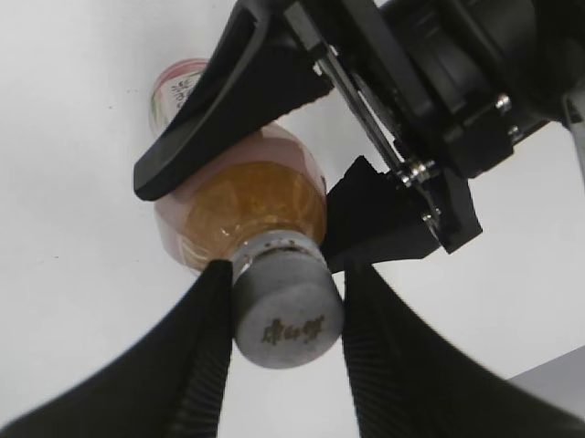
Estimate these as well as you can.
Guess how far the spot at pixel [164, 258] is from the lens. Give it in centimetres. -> 32.7 cm
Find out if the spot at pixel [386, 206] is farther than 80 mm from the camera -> yes
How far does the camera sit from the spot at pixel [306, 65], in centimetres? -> 12.0 cm
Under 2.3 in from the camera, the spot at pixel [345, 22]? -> no
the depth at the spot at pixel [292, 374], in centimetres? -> 40.9 cm
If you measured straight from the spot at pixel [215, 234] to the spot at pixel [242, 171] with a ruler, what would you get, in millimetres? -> 21 mm
